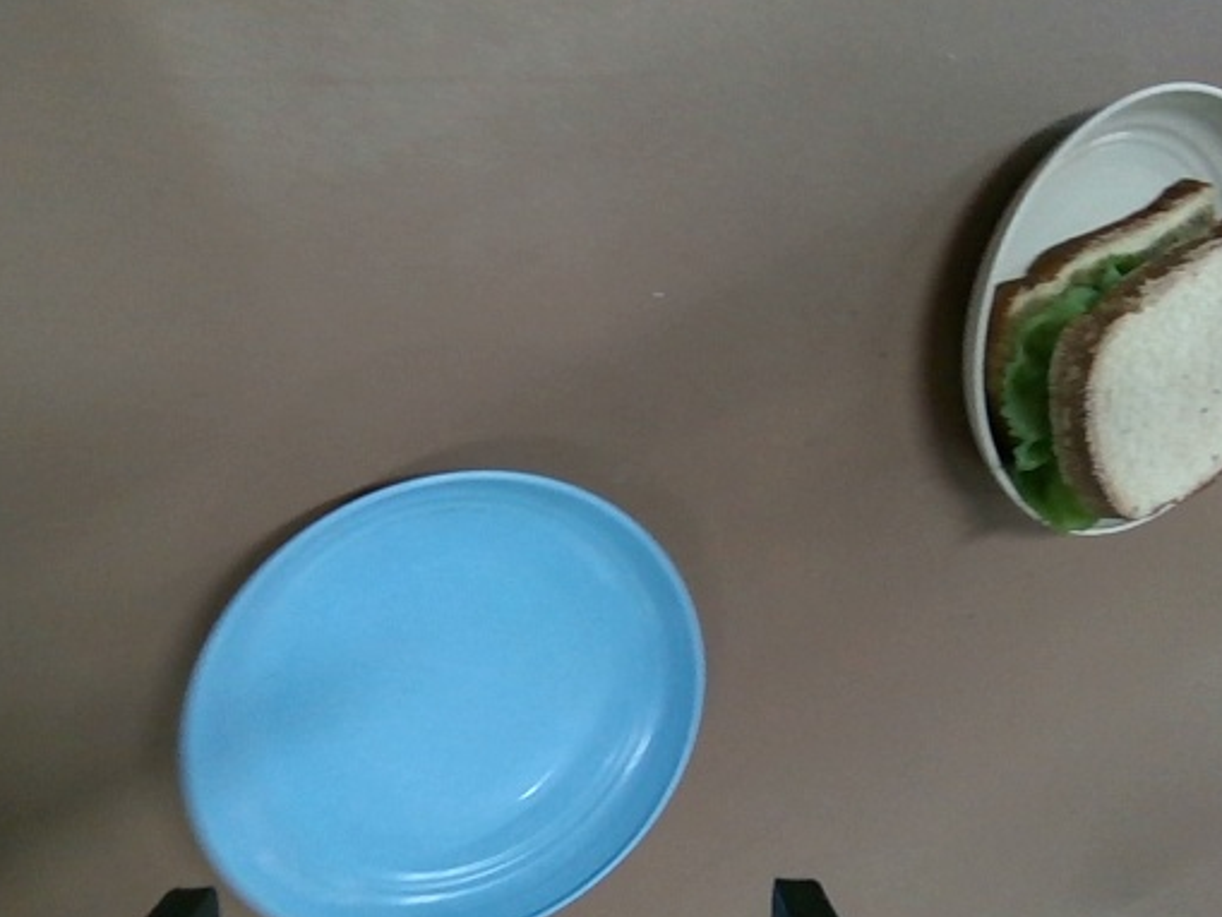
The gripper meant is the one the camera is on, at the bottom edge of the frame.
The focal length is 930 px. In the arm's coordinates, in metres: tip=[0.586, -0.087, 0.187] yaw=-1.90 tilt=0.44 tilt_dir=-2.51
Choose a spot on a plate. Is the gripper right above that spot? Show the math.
Plate: pixel (445, 699)
Going straight down, the gripper lands at: (343, 572)
Gap right in the image ≈ 0.035 m
Gap up in the image ≈ -0.060 m
Image right, in the arm's axes = (cos(yaw), sin(yaw)) = (cos(-1.90), sin(-1.90)) = (-0.323, -0.946)
Image up, in the arm's axes = (-sin(yaw), cos(yaw)) = (0.946, -0.323)
Move = gap right · image right + gap up · image up = 0.035 · (-0.323, -0.946) + (-0.060) · (0.946, -0.323) = (-0.068, -0.014) m
Target = tip + move = (0.586, -0.087) + (-0.068, -0.014) = (0.518, -0.101) m
Length of the move = √((-0.068)² + (-0.014)²) = 0.069 m
Lined up (within 0.02 m)? 0.069 ≥ 0.02, so no
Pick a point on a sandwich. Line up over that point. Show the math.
Sandwich: pixel (1148, 339)
Going straight down, the gripper lands at: (343, 572)
Gap right in the image ≈ 0.325 m
Gap up in the image ≈ 0.067 m
Image right, in the arm's axes = (cos(yaw), sin(yaw)) = (cos(-1.90), sin(-1.90)) = (-0.323, -0.946)
Image up, in the arm's axes = (-sin(yaw), cos(yaw)) = (0.946, -0.323)
Move = gap right · image right + gap up · image up = 0.325 · (-0.323, -0.946) + 0.067 · (0.946, -0.323) = (-0.042, -0.329) m
Target = tip + move = (0.586, -0.087) + (-0.042, -0.329) = (0.544, -0.416) m
Length of the move = √((-0.042)² + (-0.329)²) = 0.332 m
Lined up before the move (within 0.02 m)? 0.332 ≥ 0.02, so no
